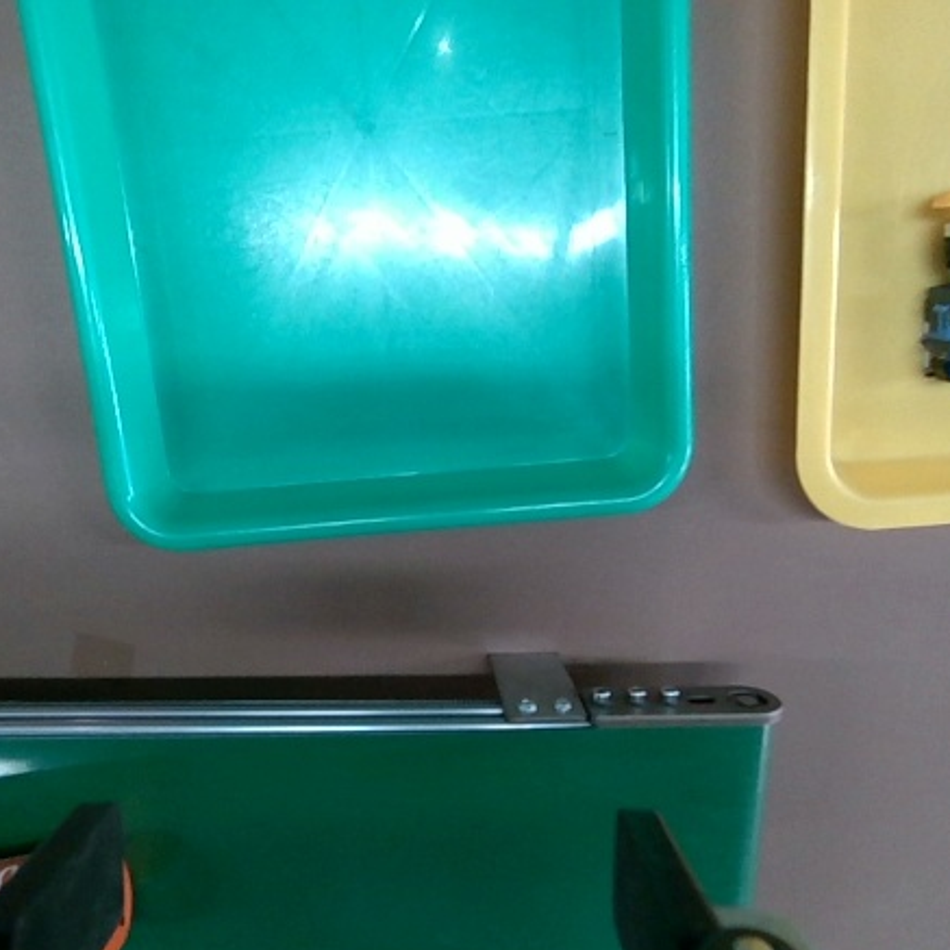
### Quick check: the green tray at <375, 238> or the yellow tray at <935, 96>, which is closer to the claw?
A. the yellow tray B. the green tray
B.

